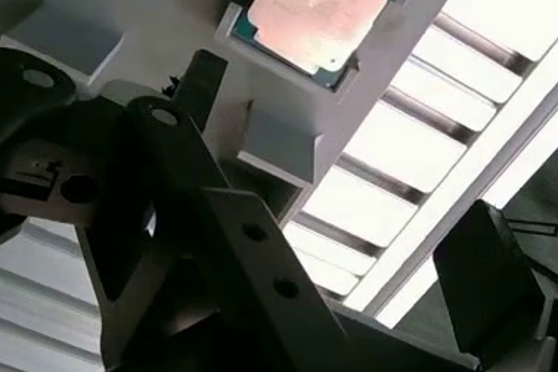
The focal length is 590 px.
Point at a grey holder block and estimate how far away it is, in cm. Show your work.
Pixel: (56, 36)
Endpoints: (23, 20), (108, 62)
Size in the image = √((108 − 23)² + (62 − 20)²) = 95 px
Actual size ≈ 3.4 cm
Distance = focal length × actual size / size in the image = 590 × 3.4 / 95 = 21.1 cm
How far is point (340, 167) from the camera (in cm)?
28.6
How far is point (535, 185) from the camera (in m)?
1.29
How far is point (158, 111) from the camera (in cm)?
10.9
